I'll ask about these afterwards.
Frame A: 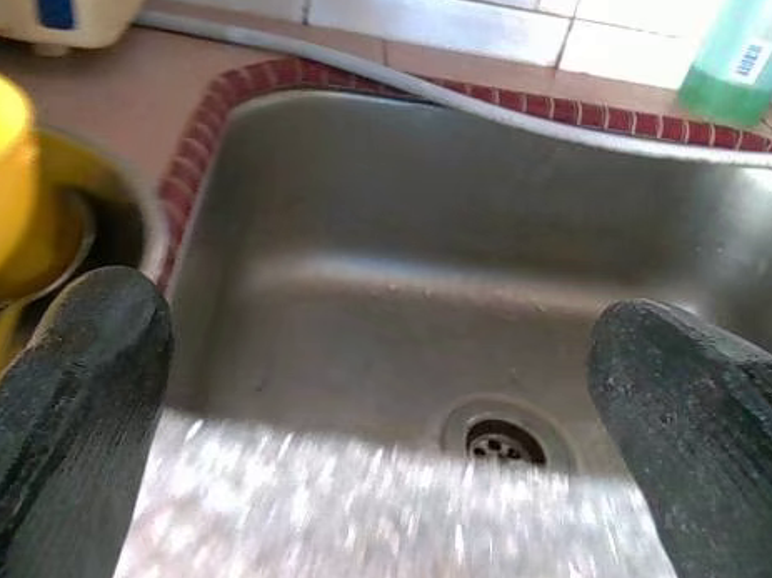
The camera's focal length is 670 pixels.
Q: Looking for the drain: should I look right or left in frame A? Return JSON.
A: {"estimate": "right"}
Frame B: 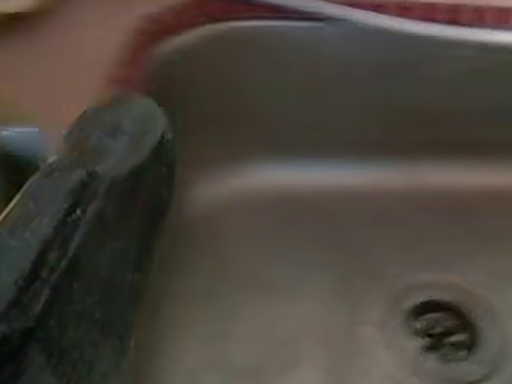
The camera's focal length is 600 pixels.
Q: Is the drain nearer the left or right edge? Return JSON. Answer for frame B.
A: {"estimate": "right"}
